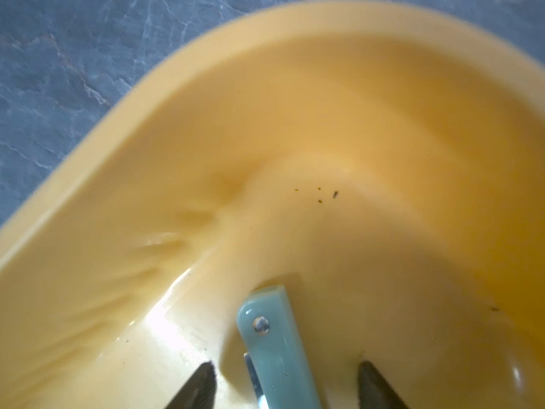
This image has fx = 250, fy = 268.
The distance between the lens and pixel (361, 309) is 0.10 m.
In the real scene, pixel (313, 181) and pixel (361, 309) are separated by 0.05 m, point to point.
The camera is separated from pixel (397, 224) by 0.10 m.
